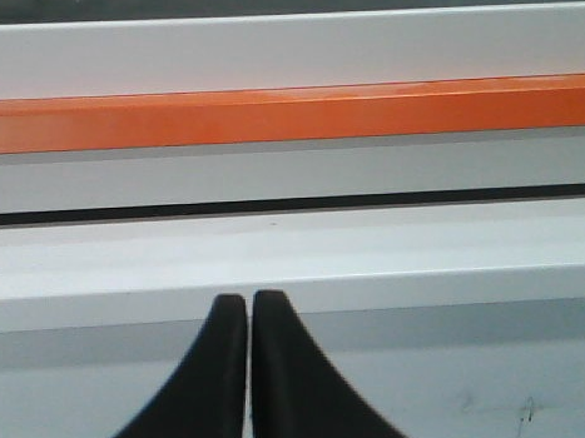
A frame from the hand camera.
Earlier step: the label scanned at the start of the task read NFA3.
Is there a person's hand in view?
No, there is no hand in view.
What depth would a depth sensor at the camera report for the orange handle bar at <263, 117>?
~30.2 centimeters
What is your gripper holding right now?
Nothing visible
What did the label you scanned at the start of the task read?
The label read NFA3.
The orange handle bar at <263, 117> - right of the hand or not? Reply YES or NO.
YES
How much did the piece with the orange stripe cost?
I can't tell its cost from the photo.
